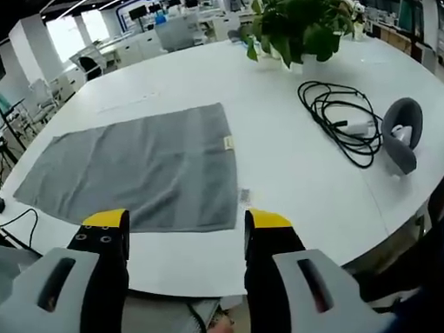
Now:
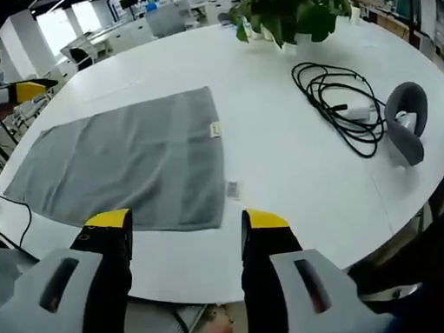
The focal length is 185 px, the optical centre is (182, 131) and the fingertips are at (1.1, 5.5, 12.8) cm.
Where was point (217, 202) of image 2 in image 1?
[231, 206]
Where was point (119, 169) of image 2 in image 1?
[138, 177]
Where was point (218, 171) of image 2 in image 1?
[232, 180]
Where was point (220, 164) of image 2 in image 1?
[233, 174]
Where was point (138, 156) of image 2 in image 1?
[157, 166]
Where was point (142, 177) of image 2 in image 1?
[161, 185]
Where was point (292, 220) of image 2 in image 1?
[297, 223]
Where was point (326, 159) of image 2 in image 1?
[327, 170]
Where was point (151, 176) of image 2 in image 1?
[170, 184]
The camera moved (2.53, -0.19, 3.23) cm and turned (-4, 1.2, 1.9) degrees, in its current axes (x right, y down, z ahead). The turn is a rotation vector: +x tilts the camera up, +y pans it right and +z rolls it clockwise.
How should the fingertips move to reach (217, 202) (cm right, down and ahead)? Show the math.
Match in image 1: (231, 206)
Lens distortion: too large to triangulate
Depth ~ 24.0 cm
Right of the camera ~ 4.8 cm
Down from the camera ~ 9.9 cm
From the fingertips = (right, down, depth) - fingertips = (4.8, 9.9, 24.0) - (1.1, 5.5, 12.8) = (3.7, 4.4, 11.2) cm
Between the fingers? no
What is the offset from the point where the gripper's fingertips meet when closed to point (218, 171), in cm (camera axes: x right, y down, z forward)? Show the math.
Match in image 1: (232, 180)
Lens distortion: too large to triangulate
Depth ~ 27.6 cm
Right of the camera ~ 5.5 cm
Down from the camera ~ 6.2 cm
From the fingertips = (right, down, depth) - fingertips = (5.5, 6.2, 27.6) - (1.1, 5.5, 12.8) = (4.4, 0.7, 14.8) cm
Between the fingers? no
